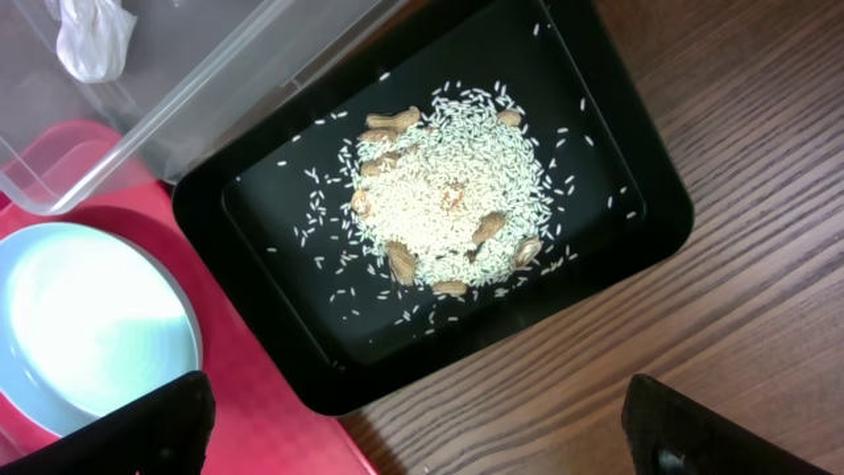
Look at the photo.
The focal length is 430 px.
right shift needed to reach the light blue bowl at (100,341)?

No.

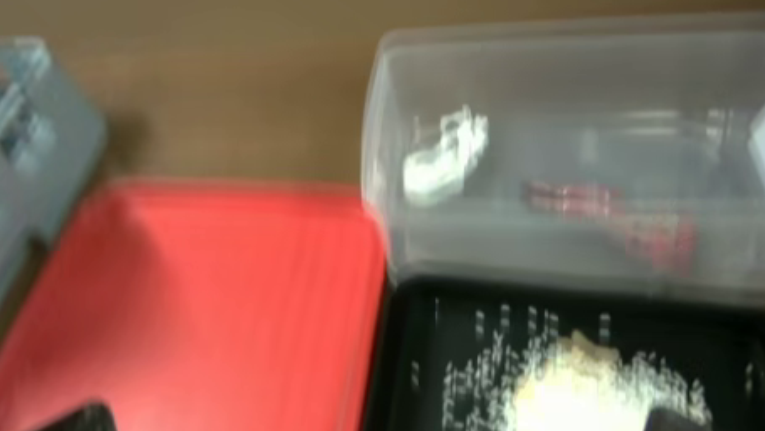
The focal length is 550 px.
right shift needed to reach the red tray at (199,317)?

No.

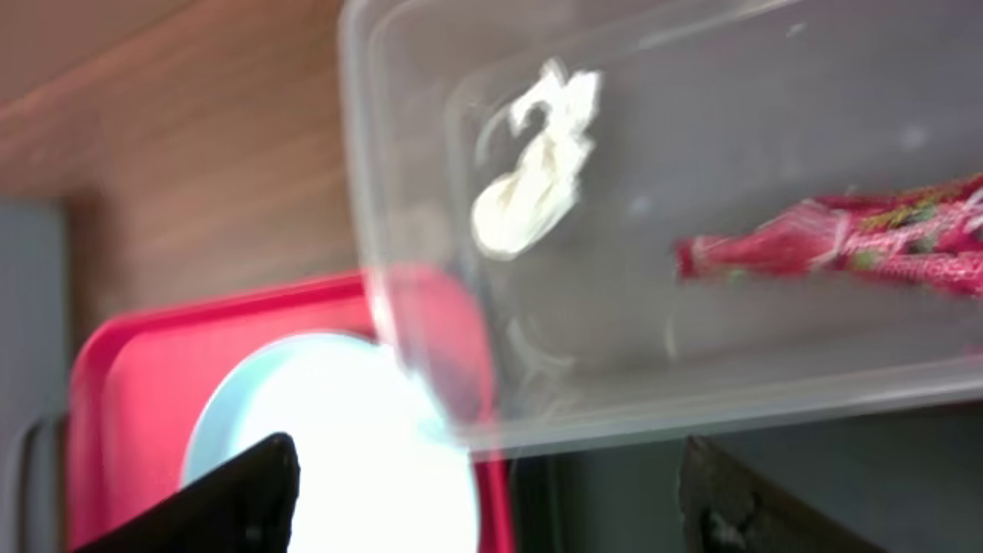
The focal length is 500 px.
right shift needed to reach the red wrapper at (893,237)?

Yes.

